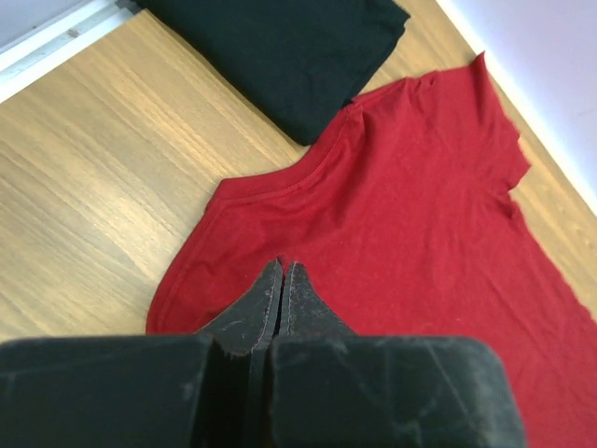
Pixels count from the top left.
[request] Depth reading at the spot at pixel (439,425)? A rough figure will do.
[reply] Measured from the camera, the spot at pixel (439,425) is 3 cm away.
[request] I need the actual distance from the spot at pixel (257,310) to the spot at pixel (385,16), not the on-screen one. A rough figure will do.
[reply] As the crow flies, the spot at pixel (257,310) to the spot at pixel (385,16) is 43 cm.
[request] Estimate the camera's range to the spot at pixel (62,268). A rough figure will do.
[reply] Along the camera's viewing axis, the spot at pixel (62,268) is 27 cm out.
